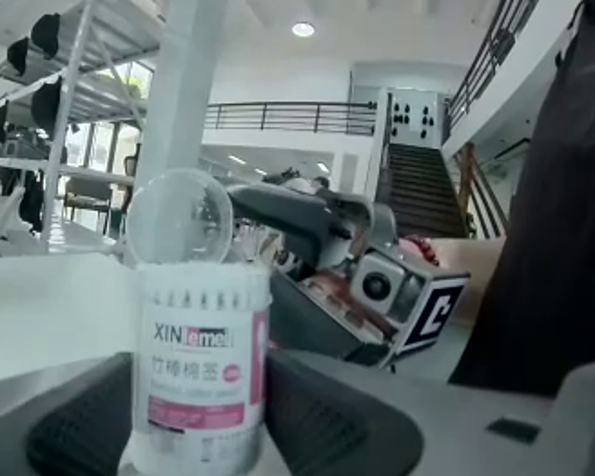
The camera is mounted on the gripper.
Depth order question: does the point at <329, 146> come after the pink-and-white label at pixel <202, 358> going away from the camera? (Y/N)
Y
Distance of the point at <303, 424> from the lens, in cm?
around 8.0 centimeters
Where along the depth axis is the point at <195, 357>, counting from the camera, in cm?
around 7.3 centimeters
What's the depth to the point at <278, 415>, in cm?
around 9.1 centimeters
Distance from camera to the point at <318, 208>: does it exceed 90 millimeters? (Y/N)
Y
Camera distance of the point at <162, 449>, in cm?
around 7.2 centimeters
